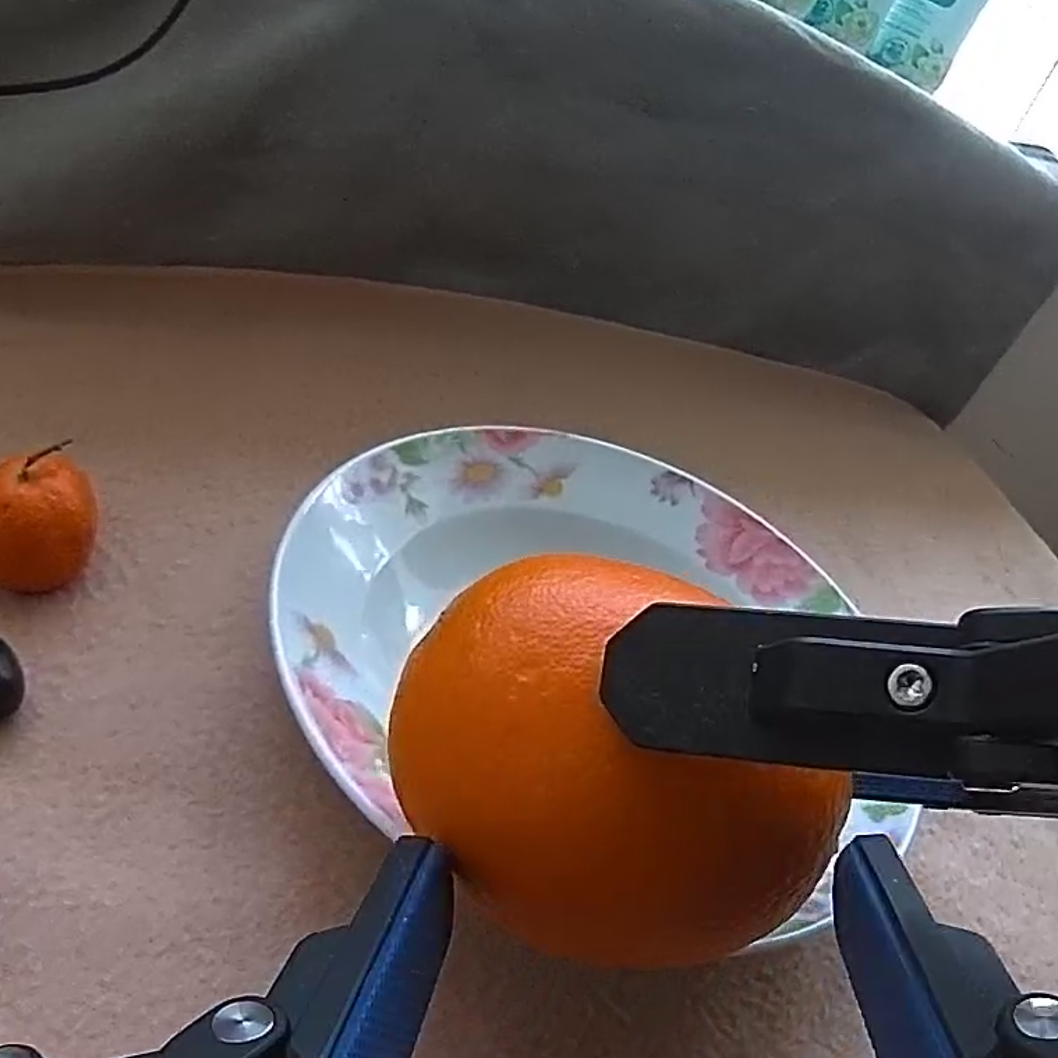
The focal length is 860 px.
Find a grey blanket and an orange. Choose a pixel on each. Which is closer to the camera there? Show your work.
Grey blanket: at (244, 98), depth ~ 23.8 cm
Orange: at (551, 781), depth ~ 10.7 cm
Depths: 10.7 < 23.8
Closer to the camera: orange
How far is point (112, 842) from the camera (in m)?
0.15
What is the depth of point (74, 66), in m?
0.20
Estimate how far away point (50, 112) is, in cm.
20.9
